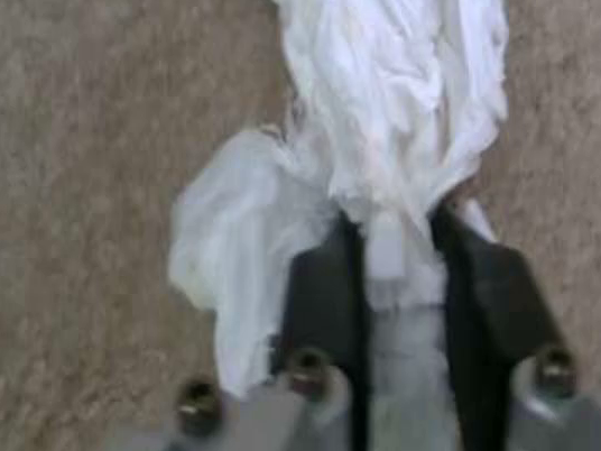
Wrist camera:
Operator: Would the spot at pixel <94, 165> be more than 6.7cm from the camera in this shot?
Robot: yes
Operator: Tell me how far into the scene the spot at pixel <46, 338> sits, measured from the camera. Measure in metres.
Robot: about 0.125m
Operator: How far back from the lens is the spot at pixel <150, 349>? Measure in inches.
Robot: about 4.9in
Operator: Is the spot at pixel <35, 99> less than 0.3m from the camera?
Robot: yes
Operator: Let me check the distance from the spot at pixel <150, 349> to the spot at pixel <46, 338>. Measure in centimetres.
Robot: about 2.3cm
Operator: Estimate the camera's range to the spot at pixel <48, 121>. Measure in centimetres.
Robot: about 12.6cm
